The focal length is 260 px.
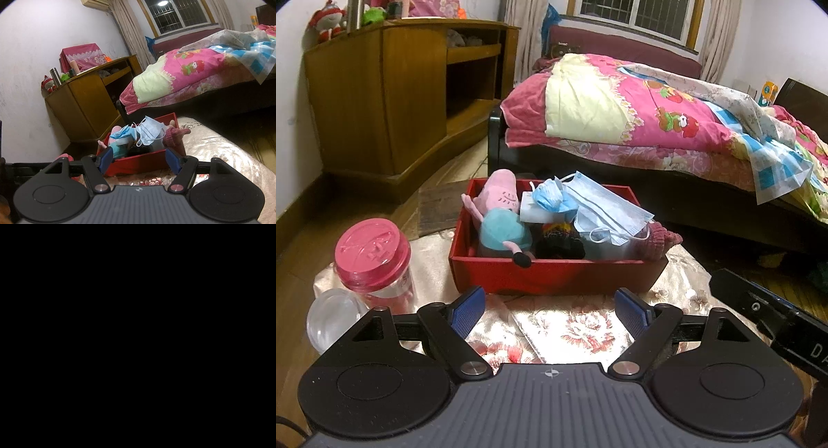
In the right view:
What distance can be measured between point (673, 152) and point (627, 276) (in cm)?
37.3

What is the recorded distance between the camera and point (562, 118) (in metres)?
0.505

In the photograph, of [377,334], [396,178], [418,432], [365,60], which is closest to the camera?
[418,432]

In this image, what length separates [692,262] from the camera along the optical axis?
0.423 m

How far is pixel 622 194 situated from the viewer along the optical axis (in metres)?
0.458

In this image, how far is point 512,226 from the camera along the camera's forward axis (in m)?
0.332

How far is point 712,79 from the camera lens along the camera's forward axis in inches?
84.47

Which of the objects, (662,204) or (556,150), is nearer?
(556,150)

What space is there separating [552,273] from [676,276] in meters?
0.227

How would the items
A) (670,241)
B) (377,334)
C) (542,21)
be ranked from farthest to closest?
(542,21) → (670,241) → (377,334)

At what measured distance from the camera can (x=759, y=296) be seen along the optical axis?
0.102 metres

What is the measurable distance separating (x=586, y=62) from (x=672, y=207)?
0.918 meters

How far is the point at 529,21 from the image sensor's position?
6.383 ft

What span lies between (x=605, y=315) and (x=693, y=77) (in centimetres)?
299.0

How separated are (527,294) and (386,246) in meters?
0.196

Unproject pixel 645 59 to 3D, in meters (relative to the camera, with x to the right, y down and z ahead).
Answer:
(0.993, -1.842, 2.142)

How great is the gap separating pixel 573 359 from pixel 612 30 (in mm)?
3088

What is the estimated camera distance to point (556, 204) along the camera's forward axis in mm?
287

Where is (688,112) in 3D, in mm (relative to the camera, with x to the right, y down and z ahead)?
(324, -285, 499)

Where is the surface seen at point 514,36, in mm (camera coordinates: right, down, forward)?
(-238, -1274, 1296)

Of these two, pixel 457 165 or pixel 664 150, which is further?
pixel 457 165

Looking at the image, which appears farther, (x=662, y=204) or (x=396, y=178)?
(x=396, y=178)

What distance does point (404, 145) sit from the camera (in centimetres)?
71.8
